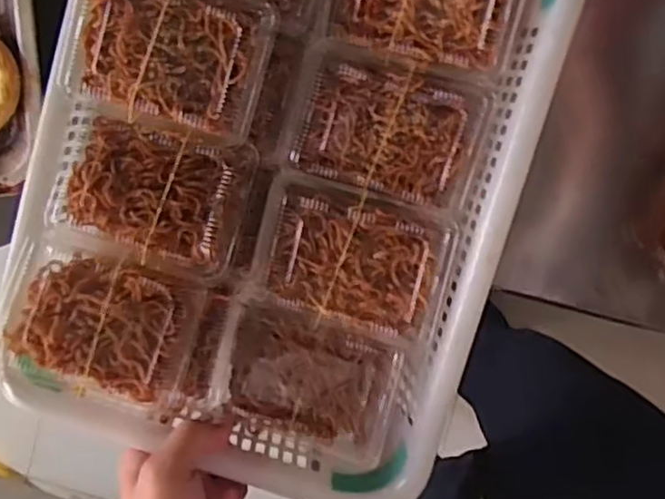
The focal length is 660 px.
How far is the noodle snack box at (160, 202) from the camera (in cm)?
40.8
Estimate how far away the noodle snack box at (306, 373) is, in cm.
43.0
